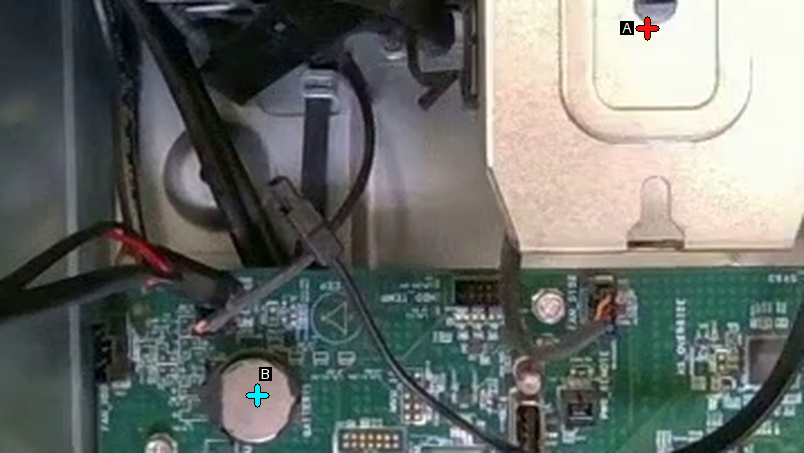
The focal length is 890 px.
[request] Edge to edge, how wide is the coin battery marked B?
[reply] 0.9 inches
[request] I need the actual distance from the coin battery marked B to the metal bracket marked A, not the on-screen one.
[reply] 5.0 inches
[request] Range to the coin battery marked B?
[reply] 8.3 inches
